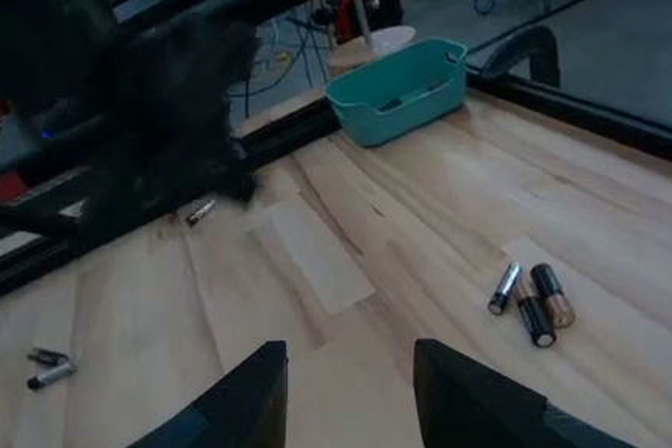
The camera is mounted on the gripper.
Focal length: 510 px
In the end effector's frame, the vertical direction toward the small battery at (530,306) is down.
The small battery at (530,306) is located 0.253 metres from the end effector's fingertips.
